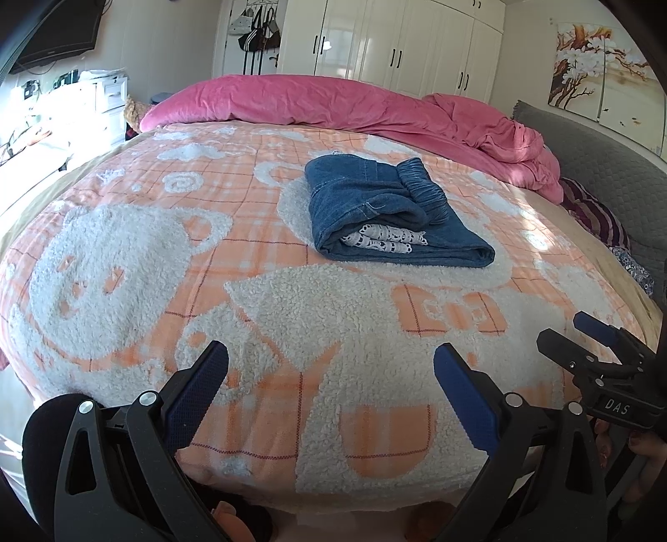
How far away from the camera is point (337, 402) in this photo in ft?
0.423

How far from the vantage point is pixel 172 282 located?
0.533ft

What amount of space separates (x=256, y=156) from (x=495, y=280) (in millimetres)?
398

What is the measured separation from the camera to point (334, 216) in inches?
7.37

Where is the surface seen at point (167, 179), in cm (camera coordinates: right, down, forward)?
(-23.4, -13.7, 29.4)

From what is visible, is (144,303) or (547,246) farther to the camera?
(547,246)

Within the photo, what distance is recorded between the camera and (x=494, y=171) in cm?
73.2

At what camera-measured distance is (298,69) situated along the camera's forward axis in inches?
78.61

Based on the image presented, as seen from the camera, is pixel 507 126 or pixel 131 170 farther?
pixel 507 126

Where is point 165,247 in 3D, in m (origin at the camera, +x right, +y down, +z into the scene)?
(-0.141, -0.024, 0.184)

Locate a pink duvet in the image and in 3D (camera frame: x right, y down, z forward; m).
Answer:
(334,104), at (0.011, -0.575, 0.731)

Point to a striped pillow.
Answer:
(596,217)

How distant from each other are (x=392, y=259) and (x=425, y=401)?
0.123 metres

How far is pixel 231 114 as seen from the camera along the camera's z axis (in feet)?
2.247

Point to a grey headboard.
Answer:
(605, 146)

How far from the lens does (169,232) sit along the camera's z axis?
20.0cm

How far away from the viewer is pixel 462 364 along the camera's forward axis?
0.282 ft

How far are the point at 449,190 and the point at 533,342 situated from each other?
0.339 metres

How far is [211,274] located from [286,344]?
8.0 cm

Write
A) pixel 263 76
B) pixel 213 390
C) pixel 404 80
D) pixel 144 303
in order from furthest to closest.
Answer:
pixel 404 80, pixel 263 76, pixel 144 303, pixel 213 390
